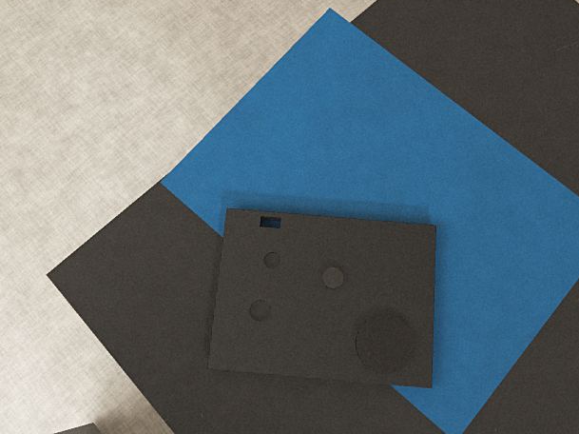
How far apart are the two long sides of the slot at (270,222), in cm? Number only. 1.1
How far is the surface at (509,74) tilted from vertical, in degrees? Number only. 90
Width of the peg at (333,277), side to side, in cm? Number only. 1.9
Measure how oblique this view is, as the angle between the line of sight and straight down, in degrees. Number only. 14
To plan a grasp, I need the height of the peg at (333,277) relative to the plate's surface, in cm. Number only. 0.6
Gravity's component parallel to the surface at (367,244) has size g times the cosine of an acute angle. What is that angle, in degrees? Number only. 90
